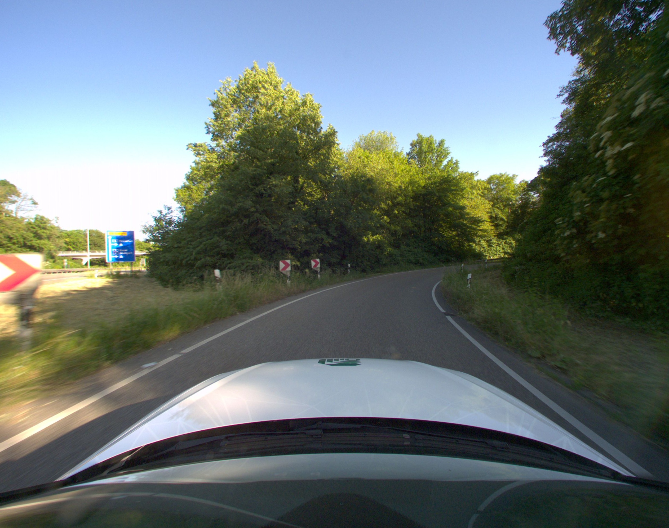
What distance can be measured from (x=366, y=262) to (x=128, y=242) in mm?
29237

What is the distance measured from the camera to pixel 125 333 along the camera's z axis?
14.0 feet

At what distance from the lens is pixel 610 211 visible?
6.29 meters

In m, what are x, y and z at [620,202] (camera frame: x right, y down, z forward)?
(6.94, -1.48, 6.19)

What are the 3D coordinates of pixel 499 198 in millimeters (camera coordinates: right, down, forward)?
(41890, -16441, 65031)

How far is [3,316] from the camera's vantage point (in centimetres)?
875

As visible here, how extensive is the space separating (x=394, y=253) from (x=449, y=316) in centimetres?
2357

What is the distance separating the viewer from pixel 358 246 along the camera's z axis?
77.3 ft

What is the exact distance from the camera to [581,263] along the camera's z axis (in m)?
8.25

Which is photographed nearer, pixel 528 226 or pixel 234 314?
pixel 234 314

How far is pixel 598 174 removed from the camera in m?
6.76

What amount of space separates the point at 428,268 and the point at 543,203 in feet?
69.2

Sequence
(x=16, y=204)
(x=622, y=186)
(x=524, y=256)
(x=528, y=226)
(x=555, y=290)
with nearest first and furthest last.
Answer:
1. (x=622, y=186)
2. (x=555, y=290)
3. (x=528, y=226)
4. (x=524, y=256)
5. (x=16, y=204)

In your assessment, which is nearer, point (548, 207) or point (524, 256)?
point (548, 207)

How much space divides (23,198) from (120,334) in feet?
343

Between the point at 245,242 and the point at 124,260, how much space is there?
22.5 m

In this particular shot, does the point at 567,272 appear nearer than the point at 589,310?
No

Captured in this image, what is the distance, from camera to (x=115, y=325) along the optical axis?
160 inches

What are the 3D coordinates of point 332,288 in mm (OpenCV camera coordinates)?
(-137, 1230, 12902)

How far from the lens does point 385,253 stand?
3041cm

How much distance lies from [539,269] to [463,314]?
6792 millimetres

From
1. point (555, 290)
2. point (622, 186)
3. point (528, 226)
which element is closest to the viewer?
point (622, 186)

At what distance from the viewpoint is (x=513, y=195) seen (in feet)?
199
